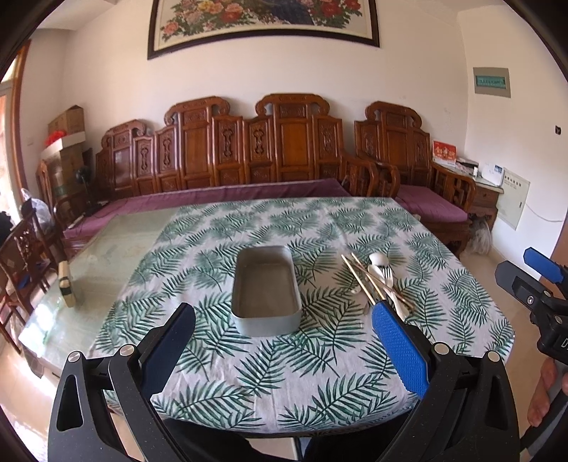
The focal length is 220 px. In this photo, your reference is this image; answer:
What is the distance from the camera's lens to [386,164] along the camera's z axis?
101.2cm

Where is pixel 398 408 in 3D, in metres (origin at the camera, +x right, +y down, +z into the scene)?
(0.177, 0.258, 0.230)

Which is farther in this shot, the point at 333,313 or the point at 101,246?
the point at 101,246

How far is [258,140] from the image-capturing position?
4.557 feet

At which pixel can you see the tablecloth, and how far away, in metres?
(320, 377), 0.289 metres

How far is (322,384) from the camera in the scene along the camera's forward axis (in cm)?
27.8

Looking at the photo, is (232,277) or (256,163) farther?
(256,163)

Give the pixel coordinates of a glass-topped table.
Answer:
(107, 249)

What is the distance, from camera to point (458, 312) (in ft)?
1.172

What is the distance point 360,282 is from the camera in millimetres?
446

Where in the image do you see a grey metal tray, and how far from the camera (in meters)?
(265, 325), 0.341 meters

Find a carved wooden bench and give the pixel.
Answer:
(249, 160)

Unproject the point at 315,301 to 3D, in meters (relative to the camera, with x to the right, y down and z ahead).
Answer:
(0.063, 0.121, 0.429)

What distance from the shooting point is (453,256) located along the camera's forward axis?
1.750 feet

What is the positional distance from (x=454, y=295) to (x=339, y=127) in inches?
52.95

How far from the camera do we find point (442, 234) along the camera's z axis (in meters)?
1.055

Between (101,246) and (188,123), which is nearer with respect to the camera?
(101,246)

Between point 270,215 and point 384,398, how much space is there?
65.4 cm

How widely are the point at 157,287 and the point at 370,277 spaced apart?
50.4 centimetres

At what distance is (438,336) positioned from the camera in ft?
1.050

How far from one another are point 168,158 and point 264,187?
788mm
